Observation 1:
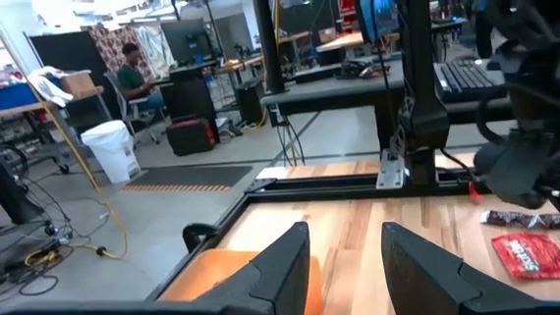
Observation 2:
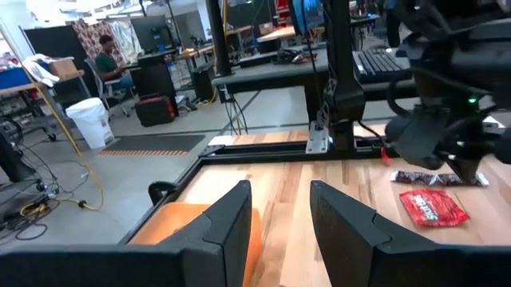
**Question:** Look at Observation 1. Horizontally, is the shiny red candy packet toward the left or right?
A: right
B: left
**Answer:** A

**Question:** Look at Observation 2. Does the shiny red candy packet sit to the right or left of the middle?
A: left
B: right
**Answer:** B

